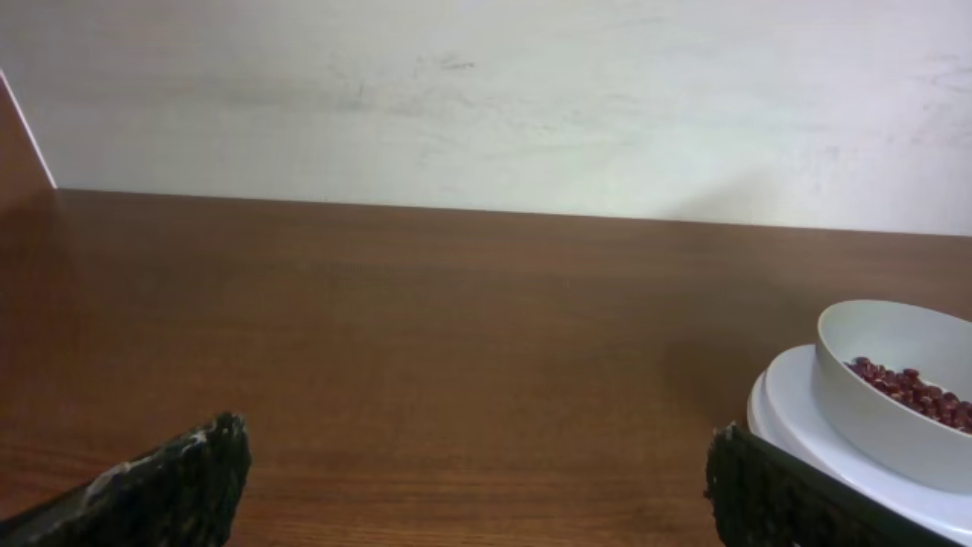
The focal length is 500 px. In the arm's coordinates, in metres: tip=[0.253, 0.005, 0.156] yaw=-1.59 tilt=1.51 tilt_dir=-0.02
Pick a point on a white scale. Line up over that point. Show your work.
White scale: at (787, 420)
Spot straight below the gripper: below the image
Error right in the image ≈ 0.179 m
Error up in the image ≈ 0.139 m
Image right, in the arm's axes = (cos(yaw), sin(yaw)) = (cos(-1.59), sin(-1.59)) = (-0.019, -1.000)
Image up, in the arm's axes = (-sin(yaw), cos(yaw)) = (1.000, -0.019)
Move = error right × image right + error up × image up = 0.179 × (-0.019, -1.000) + 0.139 × (1.000, -0.019) = (0.136, -0.182) m
Goal = tip + move = (0.253, 0.005) + (0.136, -0.182) = (0.389, -0.177) m
Distance to move = √(0.136² + (-0.182)²) = 0.227 m
Lined up before the move (within 0.02 m)? 0.227 ≥ 0.02, so no
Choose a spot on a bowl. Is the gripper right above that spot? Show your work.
Bowl: at (908, 336)
Spot straight below the gripper: below the image
Error right in the image ≈ 0.272 m
Error up in the image ≈ 0.183 m
Image right, in the arm's axes = (cos(yaw), sin(yaw)) = (cos(-1.59), sin(-1.59)) = (-0.019, -1.000)
Image up, in the arm's axes = (-sin(yaw), cos(yaw)) = (1.000, -0.019)
Move = error right × image right + error up × image up = 0.272 × (-0.019, -1.000) + 0.183 × (1.000, -0.019) = (0.178, -0.275) m
Goal = tip + move = (0.253, 0.005) + (0.178, -0.275) = (0.431, -0.270) m
Distance to move = √(0.178² + (-0.275)²) = 0.328 m
Lined up (within 0.02 m)? 0.328 ≥ 0.02, so no
